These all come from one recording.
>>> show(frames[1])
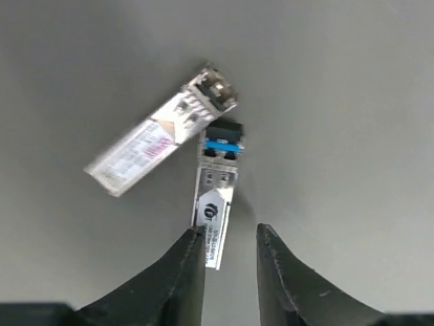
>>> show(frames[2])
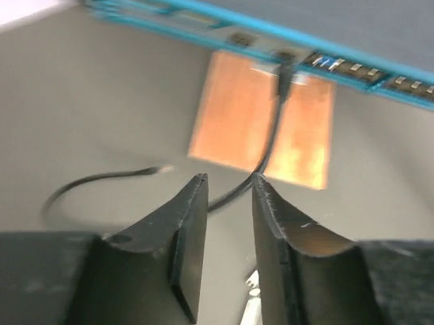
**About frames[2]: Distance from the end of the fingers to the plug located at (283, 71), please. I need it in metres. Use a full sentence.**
The distance from the fingertips to the plug located at (283, 71) is 0.103 m.

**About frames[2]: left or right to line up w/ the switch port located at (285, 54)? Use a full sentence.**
Relative to my fingers, the switch port located at (285, 54) is on my right.

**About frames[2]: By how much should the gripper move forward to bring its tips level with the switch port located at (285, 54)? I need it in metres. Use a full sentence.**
Moving straight along its axis, the tool tip reaches the level of the switch port located at (285, 54) after 0.109 m.

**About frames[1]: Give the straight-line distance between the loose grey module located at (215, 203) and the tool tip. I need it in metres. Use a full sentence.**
From the end effector fingertips to the loose grey module located at (215, 203) it is 0.013 m.

